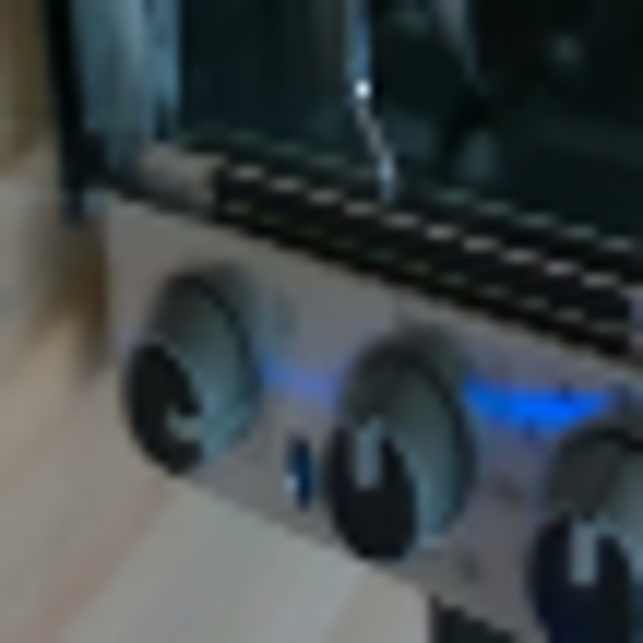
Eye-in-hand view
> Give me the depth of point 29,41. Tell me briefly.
Point 29,41 sits 41.9 cm from the camera.
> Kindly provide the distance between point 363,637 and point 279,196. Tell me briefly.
Between point 363,637 and point 279,196, the distance is 32.7 cm.
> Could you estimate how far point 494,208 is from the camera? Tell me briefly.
The depth of point 494,208 is 38.0 cm.
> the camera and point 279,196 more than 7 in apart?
Yes.
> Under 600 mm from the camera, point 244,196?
Yes.
